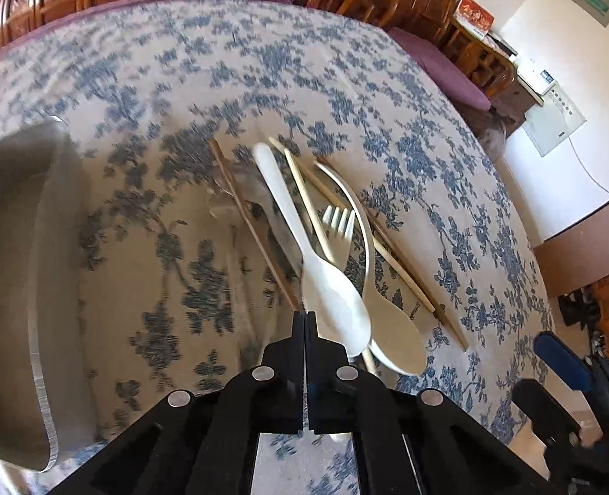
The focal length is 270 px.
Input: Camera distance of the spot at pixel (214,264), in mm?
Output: 162 mm
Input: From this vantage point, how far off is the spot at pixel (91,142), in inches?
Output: 6.5 in
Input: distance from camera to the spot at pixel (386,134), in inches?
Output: 10.7 in
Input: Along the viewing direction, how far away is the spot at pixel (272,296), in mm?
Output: 165 mm
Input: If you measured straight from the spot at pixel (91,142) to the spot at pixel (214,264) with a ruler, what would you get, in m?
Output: 0.162 m
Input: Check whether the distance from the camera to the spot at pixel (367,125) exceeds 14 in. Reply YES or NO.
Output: NO
